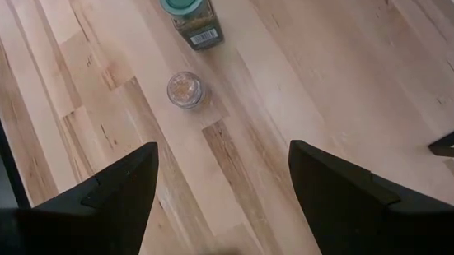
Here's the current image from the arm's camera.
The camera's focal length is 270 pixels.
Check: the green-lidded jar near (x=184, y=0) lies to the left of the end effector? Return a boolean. true
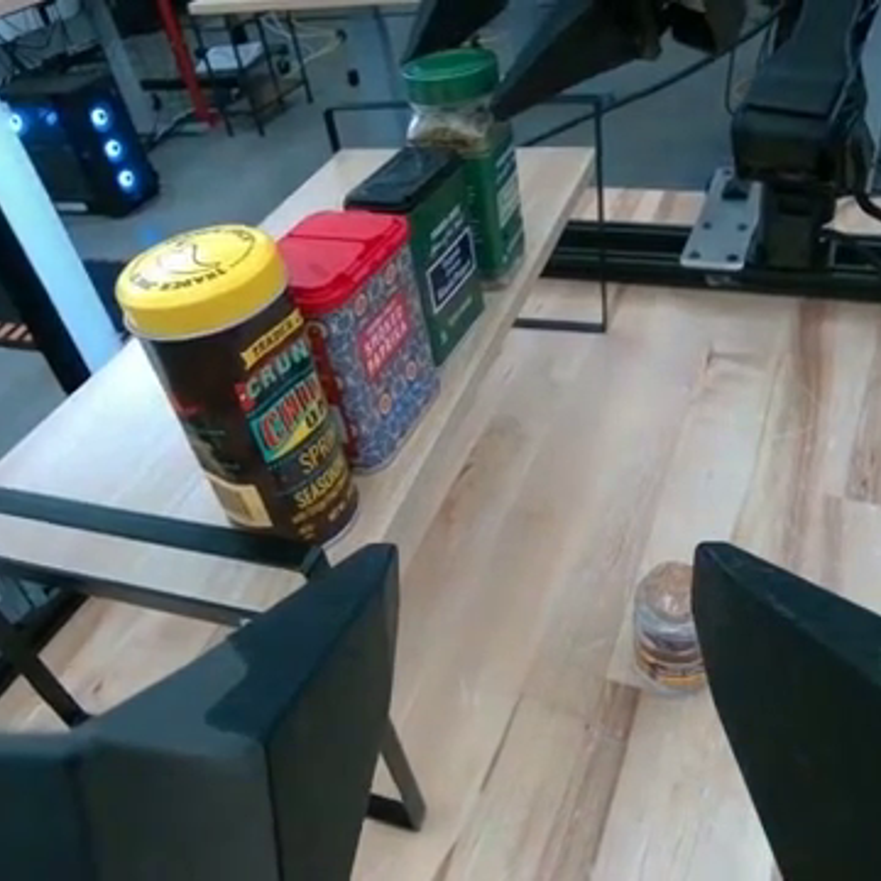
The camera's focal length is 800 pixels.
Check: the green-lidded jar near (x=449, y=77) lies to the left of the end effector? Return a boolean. true
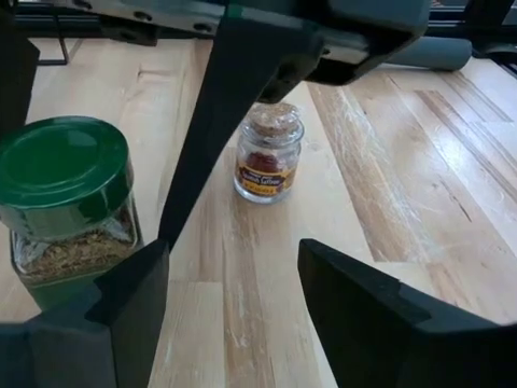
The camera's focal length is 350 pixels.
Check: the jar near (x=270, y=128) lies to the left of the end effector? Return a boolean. false
